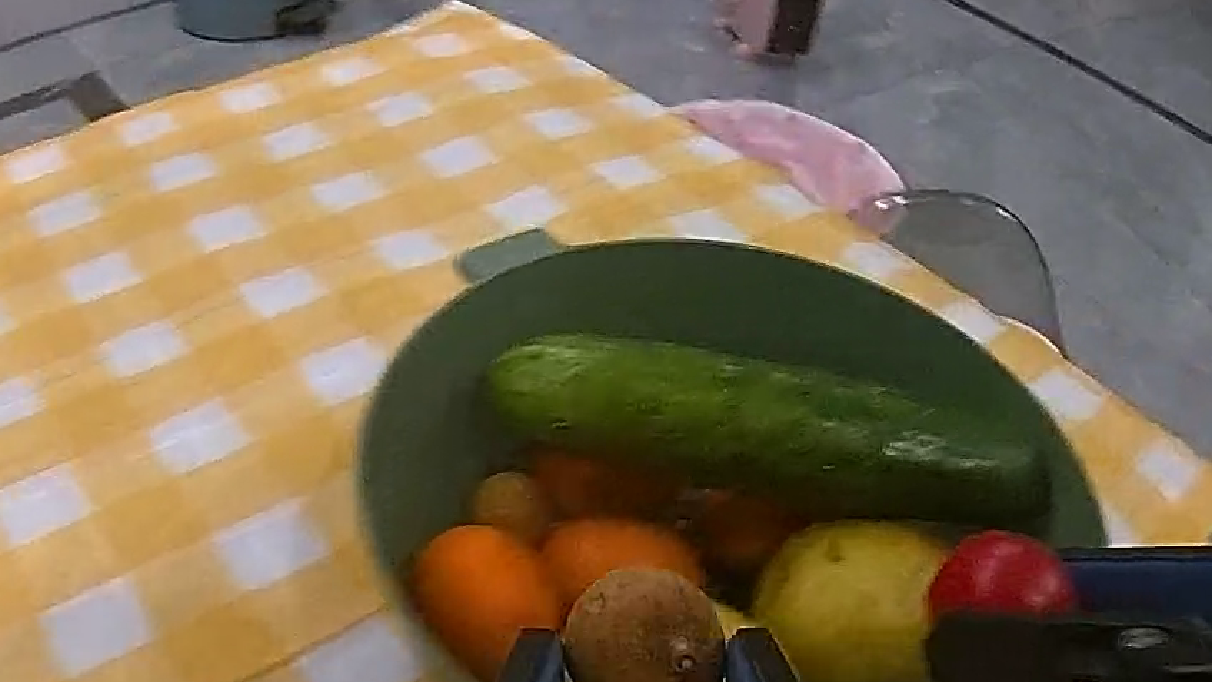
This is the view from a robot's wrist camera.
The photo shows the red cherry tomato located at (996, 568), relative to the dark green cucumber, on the right.
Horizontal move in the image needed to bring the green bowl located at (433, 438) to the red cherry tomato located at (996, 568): right.
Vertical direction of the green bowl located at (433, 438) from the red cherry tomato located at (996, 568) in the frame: up
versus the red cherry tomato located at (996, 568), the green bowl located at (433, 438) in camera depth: farther
